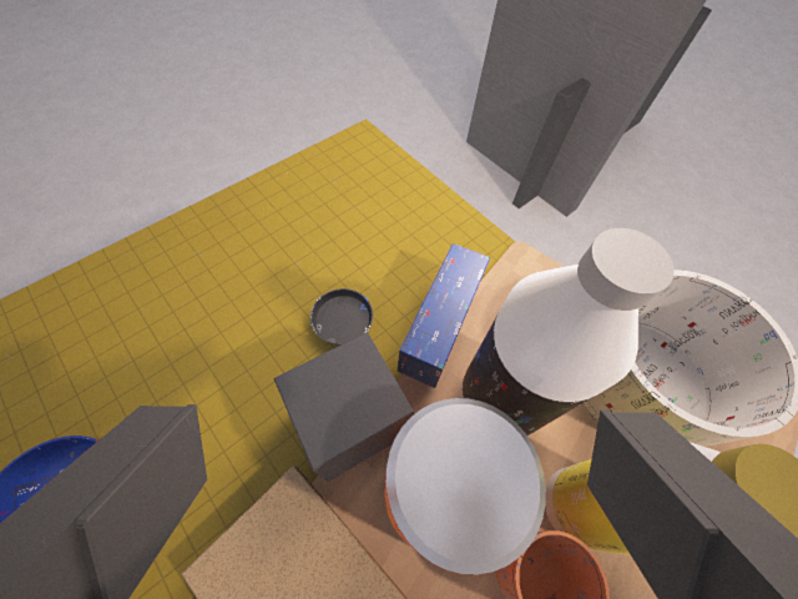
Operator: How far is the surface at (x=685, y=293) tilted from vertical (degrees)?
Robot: 1°
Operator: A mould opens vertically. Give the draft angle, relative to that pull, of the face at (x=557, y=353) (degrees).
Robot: 29°
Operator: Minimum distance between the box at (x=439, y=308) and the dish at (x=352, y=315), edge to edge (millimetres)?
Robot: 36mm
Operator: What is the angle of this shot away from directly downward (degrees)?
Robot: 30°
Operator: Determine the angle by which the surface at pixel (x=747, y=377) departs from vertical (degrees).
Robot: 3°
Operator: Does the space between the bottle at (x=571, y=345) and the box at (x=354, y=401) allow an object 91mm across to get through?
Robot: no
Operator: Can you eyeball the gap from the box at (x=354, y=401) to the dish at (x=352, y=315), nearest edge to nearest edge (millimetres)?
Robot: 25mm
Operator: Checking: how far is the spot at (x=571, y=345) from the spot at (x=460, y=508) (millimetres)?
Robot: 86mm
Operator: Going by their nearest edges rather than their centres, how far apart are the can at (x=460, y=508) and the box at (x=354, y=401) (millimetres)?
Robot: 7mm
